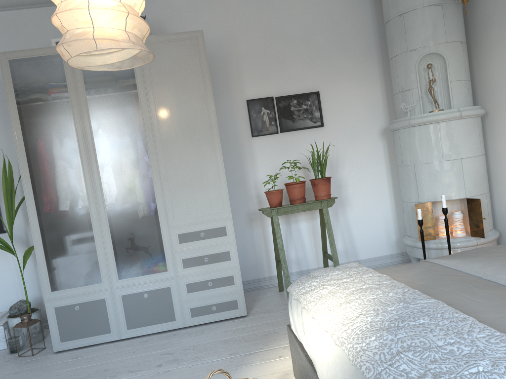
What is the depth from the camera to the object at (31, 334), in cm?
327.8
